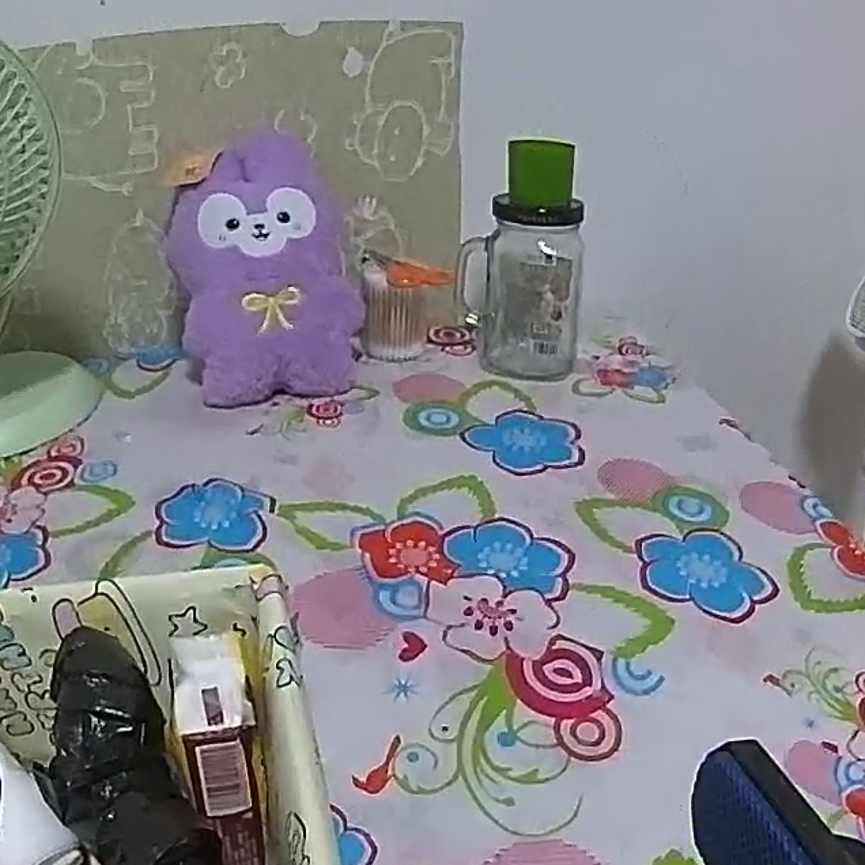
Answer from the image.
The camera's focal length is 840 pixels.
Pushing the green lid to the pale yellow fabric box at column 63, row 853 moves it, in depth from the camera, closer
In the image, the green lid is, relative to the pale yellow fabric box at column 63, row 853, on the right.
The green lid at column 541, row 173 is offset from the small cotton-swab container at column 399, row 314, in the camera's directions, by 10.3 cm to the right, 9.3 cm up and 9.5 cm back.
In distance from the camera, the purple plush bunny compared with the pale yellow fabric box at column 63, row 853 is farther.
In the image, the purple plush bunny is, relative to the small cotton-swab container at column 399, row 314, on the left.
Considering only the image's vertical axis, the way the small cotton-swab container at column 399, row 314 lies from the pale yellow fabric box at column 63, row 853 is up.
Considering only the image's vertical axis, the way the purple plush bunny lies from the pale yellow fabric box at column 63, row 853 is up.
